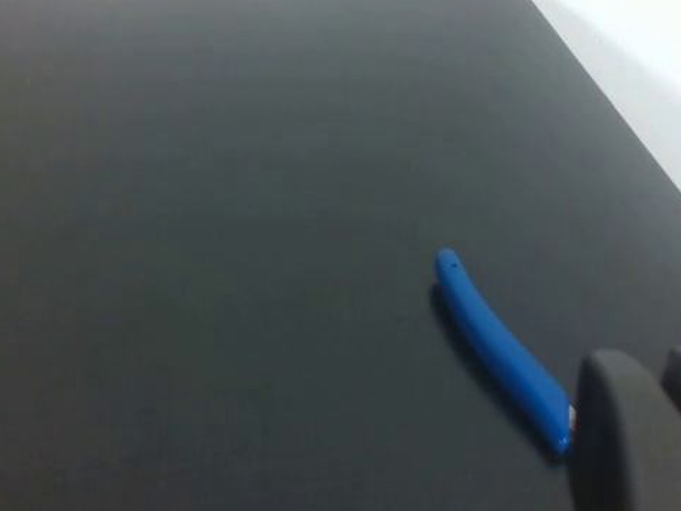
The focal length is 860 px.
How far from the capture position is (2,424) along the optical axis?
239 mm

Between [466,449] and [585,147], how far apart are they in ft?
0.578

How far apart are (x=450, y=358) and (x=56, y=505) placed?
0.123 m

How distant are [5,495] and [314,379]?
91 mm

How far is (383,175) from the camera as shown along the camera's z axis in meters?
0.345

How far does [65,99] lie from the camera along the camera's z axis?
370 mm

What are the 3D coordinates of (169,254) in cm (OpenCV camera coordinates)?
(-5.9, 0.0, 29.8)

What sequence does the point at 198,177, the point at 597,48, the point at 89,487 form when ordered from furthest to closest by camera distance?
1. the point at 597,48
2. the point at 198,177
3. the point at 89,487

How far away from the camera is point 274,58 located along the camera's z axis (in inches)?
16.32

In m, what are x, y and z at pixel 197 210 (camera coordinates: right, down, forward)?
(-0.053, -0.017, 0.318)

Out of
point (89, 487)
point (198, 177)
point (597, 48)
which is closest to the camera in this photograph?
point (89, 487)

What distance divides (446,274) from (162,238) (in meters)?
0.101

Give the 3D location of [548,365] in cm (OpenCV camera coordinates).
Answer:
(6.5, 3.4, 27.2)

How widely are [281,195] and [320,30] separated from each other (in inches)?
5.77

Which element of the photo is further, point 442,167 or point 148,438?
point 442,167

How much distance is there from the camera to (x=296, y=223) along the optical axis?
31.7 centimetres

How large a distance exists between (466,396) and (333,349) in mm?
43

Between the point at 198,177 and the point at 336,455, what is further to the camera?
the point at 198,177

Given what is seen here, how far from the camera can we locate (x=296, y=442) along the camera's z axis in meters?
0.243

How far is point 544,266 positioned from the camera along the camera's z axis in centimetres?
30.8

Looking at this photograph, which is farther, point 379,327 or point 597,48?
point 597,48

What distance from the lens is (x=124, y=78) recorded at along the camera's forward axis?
0.389 meters

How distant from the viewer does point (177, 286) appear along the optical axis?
28.6cm
